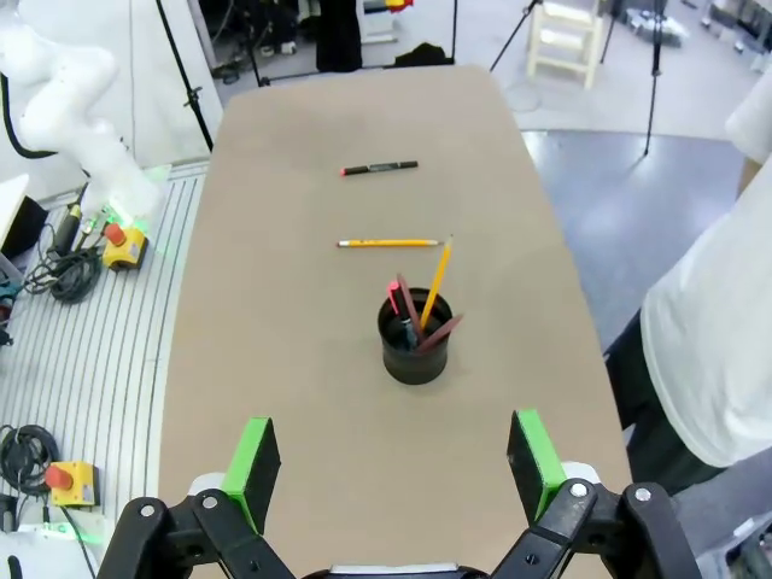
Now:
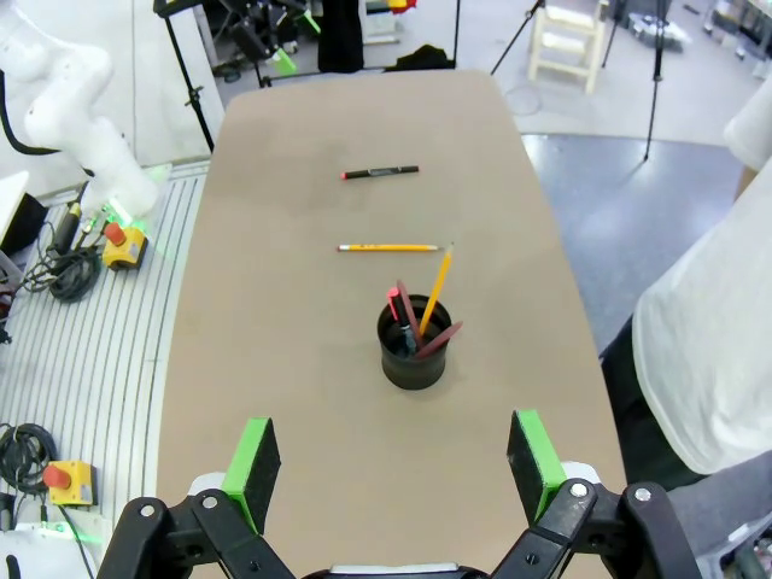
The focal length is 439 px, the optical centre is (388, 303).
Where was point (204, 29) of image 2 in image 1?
[202, 31]
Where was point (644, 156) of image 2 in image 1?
[644, 151]
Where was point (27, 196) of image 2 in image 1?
[27, 199]
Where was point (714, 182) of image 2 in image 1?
[715, 176]
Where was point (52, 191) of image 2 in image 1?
[52, 194]
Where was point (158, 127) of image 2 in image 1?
[158, 129]
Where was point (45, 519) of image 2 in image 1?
[47, 520]
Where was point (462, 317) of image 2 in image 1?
[463, 310]
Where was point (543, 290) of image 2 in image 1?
[544, 283]
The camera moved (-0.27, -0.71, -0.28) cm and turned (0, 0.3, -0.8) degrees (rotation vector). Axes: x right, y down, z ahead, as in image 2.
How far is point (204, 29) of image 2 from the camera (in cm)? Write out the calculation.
In image 1: (202, 31)
Lens distortion: too large to triangulate
Depth by eye ≈ 241.4 cm
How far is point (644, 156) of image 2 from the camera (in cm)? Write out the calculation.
In image 1: (644, 151)
Lens distortion: too large to triangulate
Depth by eye ≈ 207.8 cm
